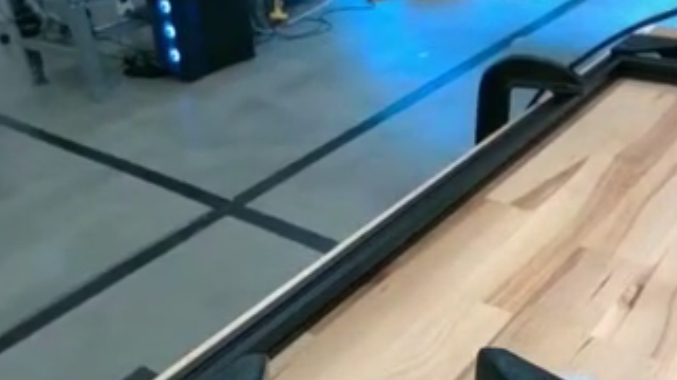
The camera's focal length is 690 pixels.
pixel x=268, y=250 range from camera = 2.04 metres
camera range to pixel x=214, y=34 = 3.43 metres
pixel x=201, y=273 distance to camera = 1.96 metres
pixel x=218, y=351 camera depth = 0.39 metres
farther target (pixel x=458, y=5, pixel x=173, y=243) = pixel x=458, y=5
pixel x=195, y=372 distance to camera = 0.38 metres
Distance (pixel x=201, y=273, pixel x=173, y=243) = 0.21 metres
straight-line distance pixel x=458, y=5 to pixel x=268, y=250 = 2.65 metres
